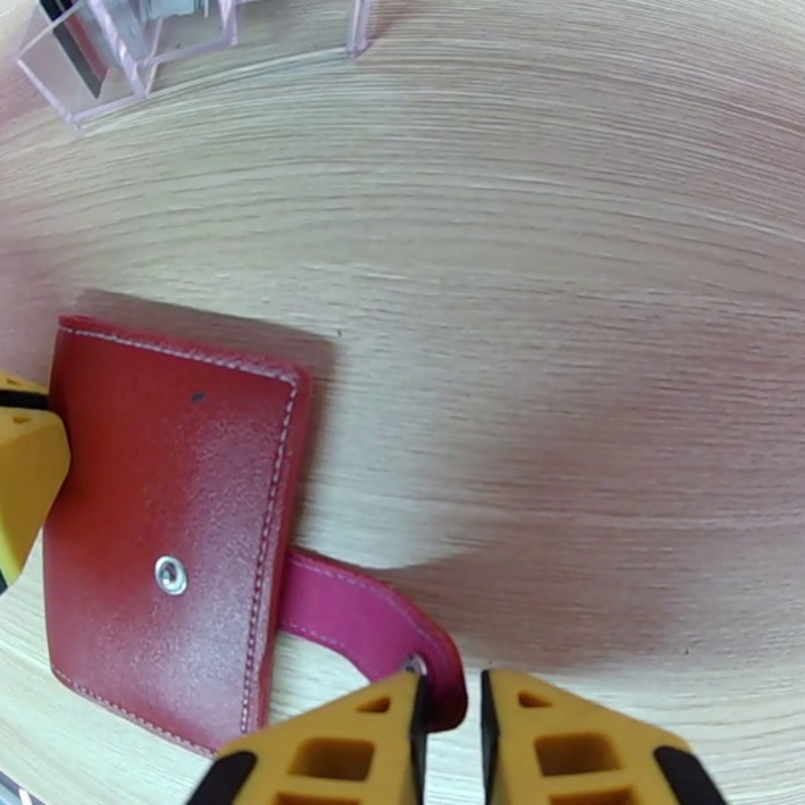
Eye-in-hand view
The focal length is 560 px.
Q1. On which side, left or right, of the fingers is the card holder located at (172, 580)?
A1. left

Q2. how far in front of the tool tip is the card holder located at (172, 580), along the approach
[inches]
A2. 1.0 inches

